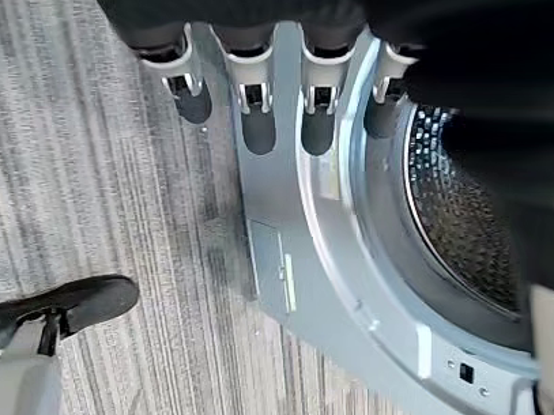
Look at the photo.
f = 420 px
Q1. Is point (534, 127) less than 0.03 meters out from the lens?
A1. No

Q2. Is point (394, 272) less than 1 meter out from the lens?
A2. Yes

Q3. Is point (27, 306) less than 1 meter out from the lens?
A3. Yes

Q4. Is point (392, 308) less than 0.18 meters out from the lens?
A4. No

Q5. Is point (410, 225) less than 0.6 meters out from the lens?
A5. Yes

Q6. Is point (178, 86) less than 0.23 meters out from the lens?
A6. Yes

